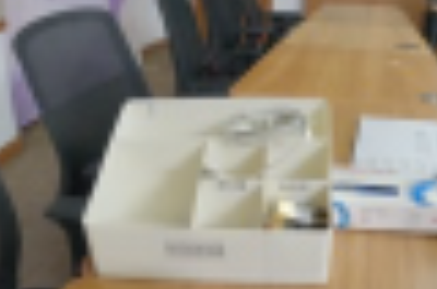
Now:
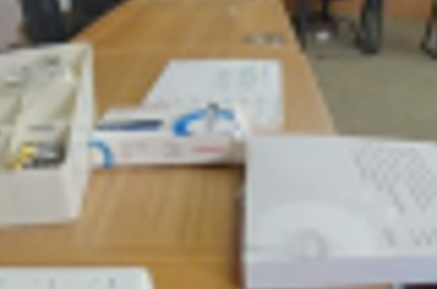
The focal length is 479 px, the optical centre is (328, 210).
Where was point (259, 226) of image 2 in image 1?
out of view
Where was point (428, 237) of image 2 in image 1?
out of view
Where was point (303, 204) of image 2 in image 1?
out of view
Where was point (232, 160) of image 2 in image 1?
out of view
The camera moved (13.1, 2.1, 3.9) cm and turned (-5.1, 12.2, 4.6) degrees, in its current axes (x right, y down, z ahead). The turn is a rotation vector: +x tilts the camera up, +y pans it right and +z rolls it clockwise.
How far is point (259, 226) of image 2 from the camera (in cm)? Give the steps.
Match in image 1: out of view, so can't triangulate
Depth: about 34.7 cm
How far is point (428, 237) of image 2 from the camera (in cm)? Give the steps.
Match in image 1: out of view, so can't triangulate
Depth: about 34.9 cm
